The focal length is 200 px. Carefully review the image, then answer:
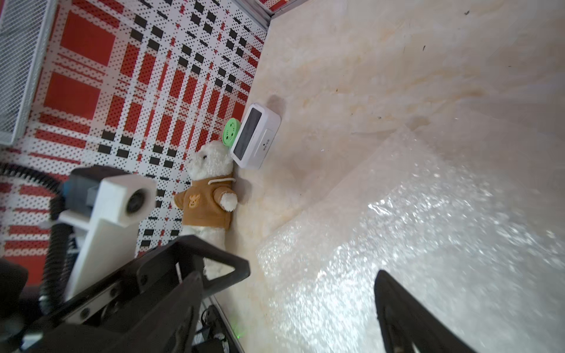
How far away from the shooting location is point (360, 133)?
298 mm

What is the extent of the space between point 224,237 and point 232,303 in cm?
13.3

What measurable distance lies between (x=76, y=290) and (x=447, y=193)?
13.11 inches

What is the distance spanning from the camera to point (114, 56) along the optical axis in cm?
43.6

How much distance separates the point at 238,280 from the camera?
0.684 ft

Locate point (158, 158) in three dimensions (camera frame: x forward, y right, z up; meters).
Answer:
(0.537, -0.339, 0.038)

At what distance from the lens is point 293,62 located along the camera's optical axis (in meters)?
0.467

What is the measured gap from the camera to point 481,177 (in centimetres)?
19.3

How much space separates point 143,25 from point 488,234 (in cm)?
69.0

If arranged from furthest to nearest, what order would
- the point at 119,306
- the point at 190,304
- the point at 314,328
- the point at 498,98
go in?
1. the point at 314,328
2. the point at 498,98
3. the point at 119,306
4. the point at 190,304

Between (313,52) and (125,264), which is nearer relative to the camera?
(125,264)

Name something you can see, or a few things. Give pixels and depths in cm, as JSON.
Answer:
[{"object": "loose bubble wrap sheet", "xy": [428, 229], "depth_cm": 21.3}, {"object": "teddy bear", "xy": [208, 195], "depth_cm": 46.9}]

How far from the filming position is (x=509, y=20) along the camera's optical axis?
207mm

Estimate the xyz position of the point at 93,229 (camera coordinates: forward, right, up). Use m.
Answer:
(0.142, -0.136, -0.037)

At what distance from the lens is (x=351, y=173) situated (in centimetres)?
29.3

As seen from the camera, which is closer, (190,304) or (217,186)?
(190,304)

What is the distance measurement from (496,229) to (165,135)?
2.102 ft

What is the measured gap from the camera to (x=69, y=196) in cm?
14.3
